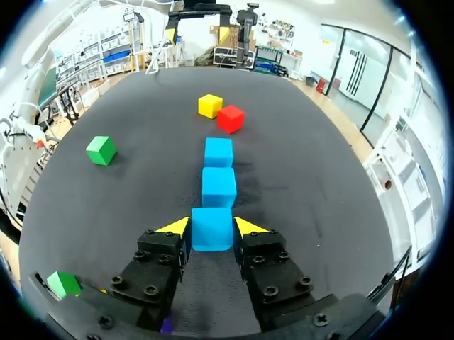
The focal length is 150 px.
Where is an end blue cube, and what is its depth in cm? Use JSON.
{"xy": [218, 148], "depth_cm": 16.0}
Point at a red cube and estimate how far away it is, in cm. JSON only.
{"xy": [230, 117], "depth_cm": 20.8}
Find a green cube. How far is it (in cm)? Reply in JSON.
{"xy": [101, 150], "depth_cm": 15.4}
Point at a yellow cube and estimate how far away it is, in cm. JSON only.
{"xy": [210, 104], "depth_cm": 23.2}
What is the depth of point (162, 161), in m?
0.180
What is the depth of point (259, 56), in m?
3.139
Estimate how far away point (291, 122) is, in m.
0.268
